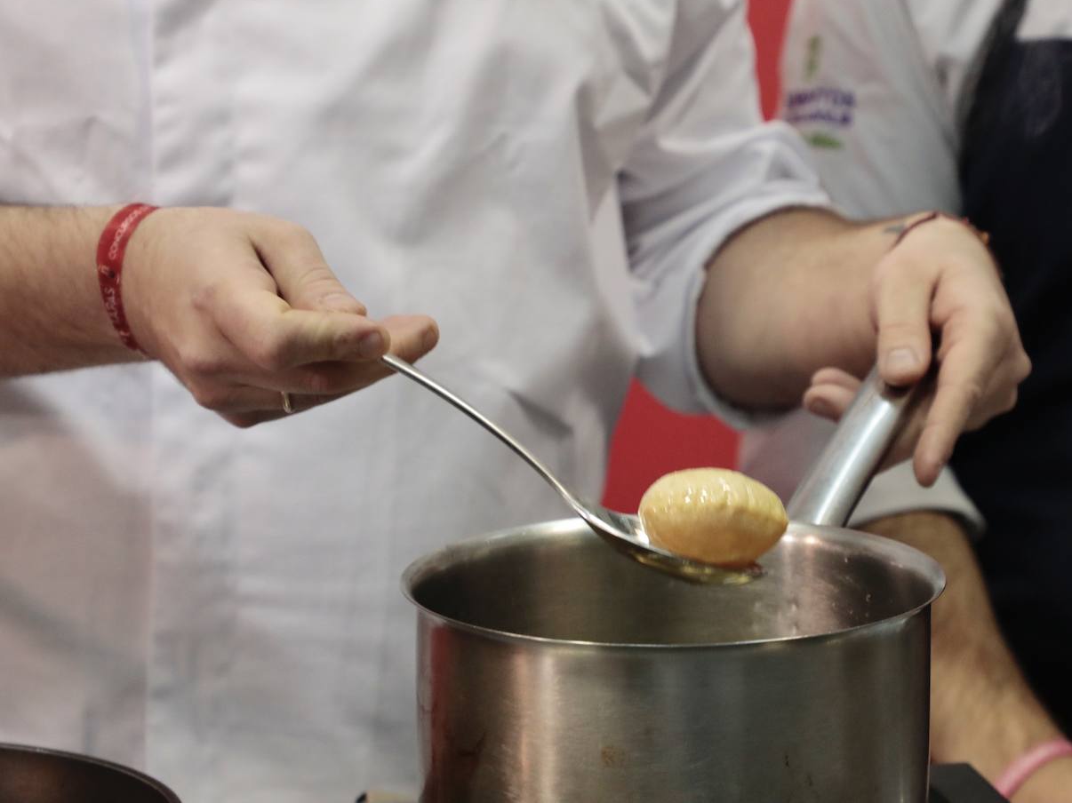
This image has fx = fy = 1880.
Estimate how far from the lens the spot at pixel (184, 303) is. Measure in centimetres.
Roughly 65.6 centimeters.
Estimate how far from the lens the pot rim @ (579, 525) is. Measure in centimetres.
Roughly 68.7 centimeters.
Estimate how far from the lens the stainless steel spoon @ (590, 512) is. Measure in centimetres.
Roughly 66.7 centimeters.
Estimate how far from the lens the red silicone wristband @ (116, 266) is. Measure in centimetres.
Roughly 69.9 centimeters.
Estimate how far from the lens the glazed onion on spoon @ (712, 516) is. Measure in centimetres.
Roughly 66.2 centimeters.
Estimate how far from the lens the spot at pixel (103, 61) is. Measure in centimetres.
Roughly 81.3 centimeters.
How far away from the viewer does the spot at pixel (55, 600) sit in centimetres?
About 83.8 centimeters.
